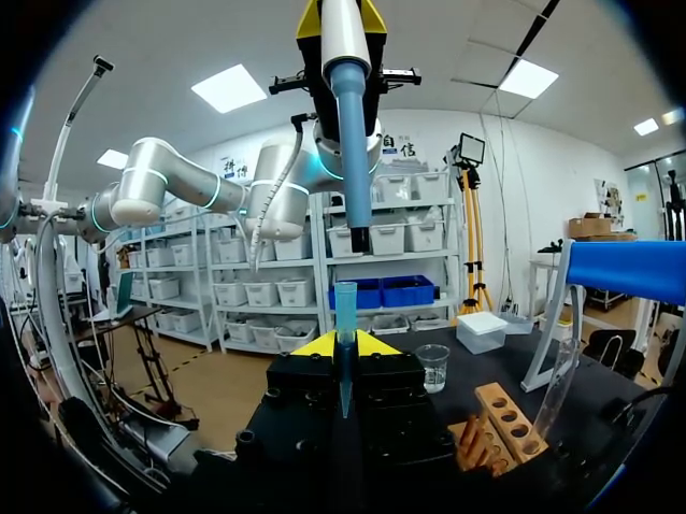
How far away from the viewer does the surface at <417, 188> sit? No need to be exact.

about 6 ft

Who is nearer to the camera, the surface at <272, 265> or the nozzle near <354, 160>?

the nozzle near <354, 160>

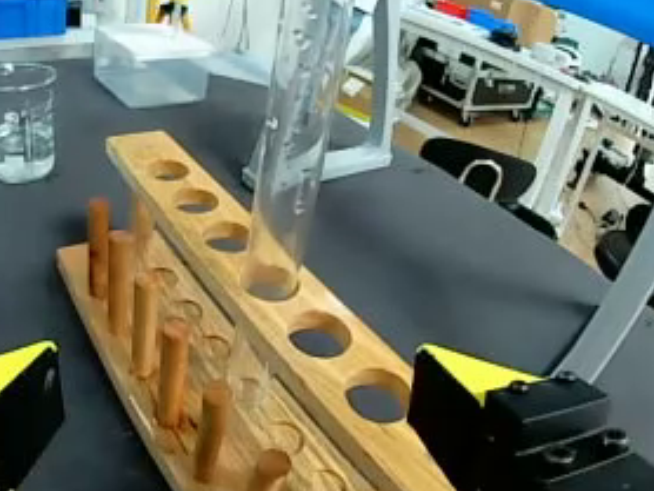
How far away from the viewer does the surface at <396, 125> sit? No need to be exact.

about 9 ft

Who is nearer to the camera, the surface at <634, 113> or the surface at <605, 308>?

the surface at <605, 308>

